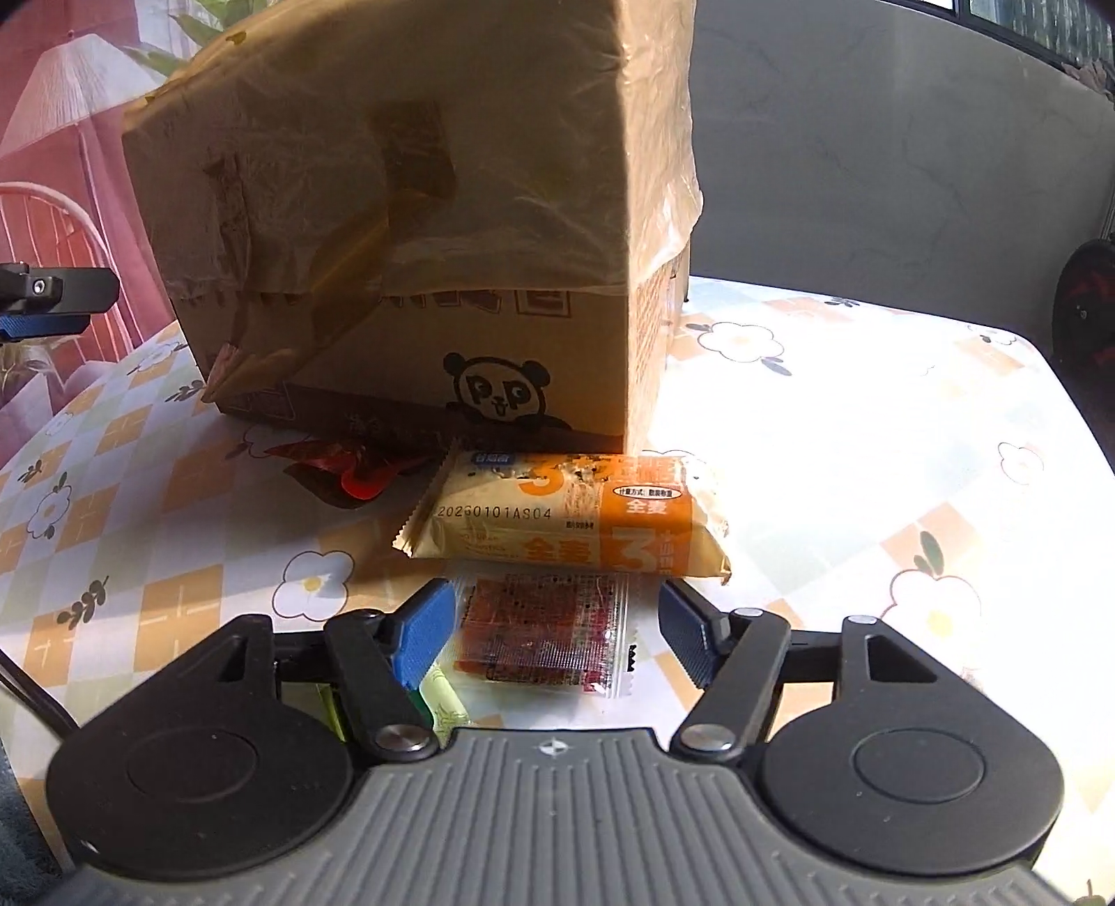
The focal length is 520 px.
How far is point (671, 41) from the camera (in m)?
0.16
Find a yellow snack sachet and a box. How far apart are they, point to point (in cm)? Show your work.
Yellow snack sachet: pixel (625, 514), depth ≈ 18.1 cm
Box: pixel (419, 221), depth ≈ 16.4 cm
Offset across the image ≈ 12.5 cm
Depth offset = 18.1 - 16.4 = 1.7 cm
Distance = √(offset across the image² + depth offset²) = √(12.5² + 1.7²) = 12.6 cm
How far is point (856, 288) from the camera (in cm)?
129.5
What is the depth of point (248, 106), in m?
0.15
